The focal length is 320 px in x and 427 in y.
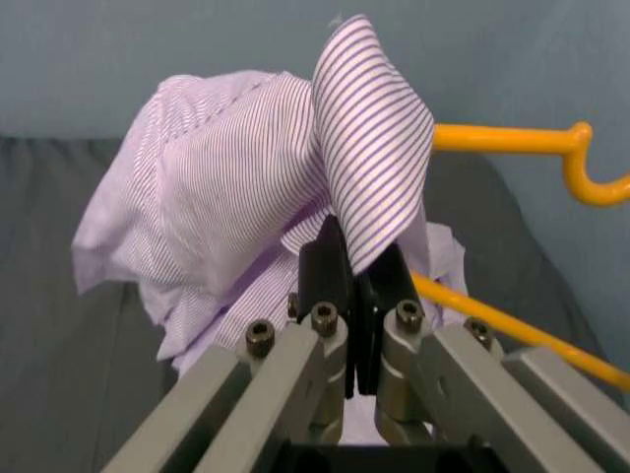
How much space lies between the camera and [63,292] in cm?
42.0

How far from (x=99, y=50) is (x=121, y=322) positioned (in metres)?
0.309

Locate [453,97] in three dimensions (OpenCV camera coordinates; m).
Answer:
(0.297, -0.224, 0.672)

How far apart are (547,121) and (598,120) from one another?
8.2 centimetres

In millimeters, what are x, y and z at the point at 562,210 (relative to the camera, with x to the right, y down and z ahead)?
(449, -38, 569)

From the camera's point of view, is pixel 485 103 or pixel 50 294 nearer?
pixel 50 294

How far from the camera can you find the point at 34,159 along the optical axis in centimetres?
51.9

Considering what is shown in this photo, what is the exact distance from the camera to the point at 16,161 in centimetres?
50.9

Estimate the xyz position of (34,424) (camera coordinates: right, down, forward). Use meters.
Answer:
(-0.304, 0.152, 0.347)

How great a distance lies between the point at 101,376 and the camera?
382mm

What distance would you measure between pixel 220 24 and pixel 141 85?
6.21 inches

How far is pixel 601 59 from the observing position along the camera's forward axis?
0.500 metres

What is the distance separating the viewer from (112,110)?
1.783 feet

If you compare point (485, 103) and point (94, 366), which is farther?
point (485, 103)

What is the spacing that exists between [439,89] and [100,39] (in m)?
0.602

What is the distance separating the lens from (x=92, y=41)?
46.7 centimetres

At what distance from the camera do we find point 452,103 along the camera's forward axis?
0.685 meters

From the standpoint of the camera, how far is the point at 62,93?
19.96 inches

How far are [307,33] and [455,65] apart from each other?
0.303m

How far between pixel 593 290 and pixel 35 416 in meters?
0.798

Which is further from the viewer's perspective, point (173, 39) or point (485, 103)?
point (485, 103)
